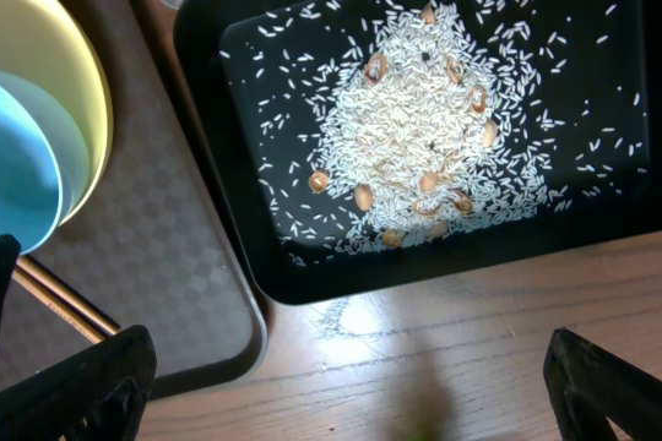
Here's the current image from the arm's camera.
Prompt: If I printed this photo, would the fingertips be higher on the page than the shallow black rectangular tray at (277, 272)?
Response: No.

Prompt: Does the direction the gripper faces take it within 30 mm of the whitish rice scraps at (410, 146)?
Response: No.

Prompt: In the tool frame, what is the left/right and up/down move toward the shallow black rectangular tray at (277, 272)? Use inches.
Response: 1.9 to the left; 3.0 down

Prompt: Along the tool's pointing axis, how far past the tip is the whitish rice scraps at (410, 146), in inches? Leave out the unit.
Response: 6.8

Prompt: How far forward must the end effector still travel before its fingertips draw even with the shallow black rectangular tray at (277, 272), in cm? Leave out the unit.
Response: 16.2

